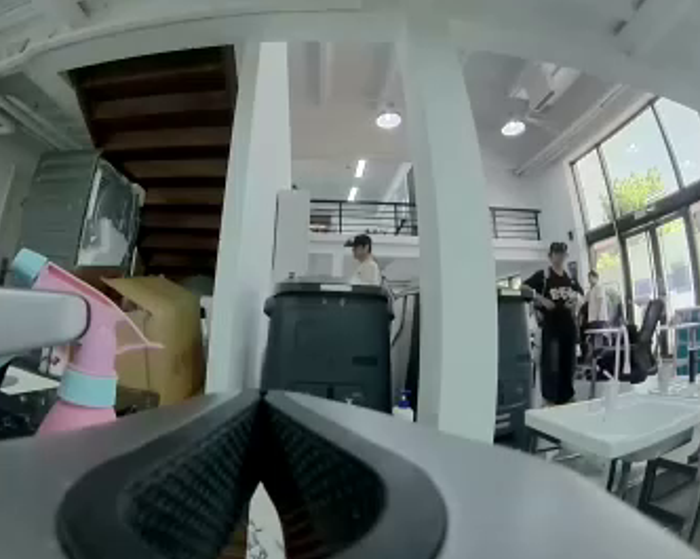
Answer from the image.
Query: what depth is the spot at pixel (83, 74) at
Give it in m.
Result: 1.44 meters.
Query: From where this photo was taken, how far away is the spot at pixel (315, 133)? Give it in m.
Result: 5.65 meters.
Query: Which is the more faraway one, the spot at pixel (515, 171) or the spot at pixel (110, 148)?
Result: The spot at pixel (515, 171).
Query: how far away is the spot at pixel (211, 384) from the camera in this shot
Give it in m.
Result: 1.17 meters.
Query: Find the distance between the spot at pixel (511, 51) and the camera. Give it in m.
Result: 1.52 meters.
Query: distance camera the spot at pixel (517, 180)
Give it in m.
Result: 6.91 meters.
Query: If you stretched a string from the spot at pixel (515, 171) straight to the spot at pixel (83, 74), how long would it be? Give it in m.
Result: 7.92 meters.
Query: Length of the straight line joining the spot at pixel (110, 148) and the spot at pixel (517, 180)? Give it in m.
Result: 7.65 meters.
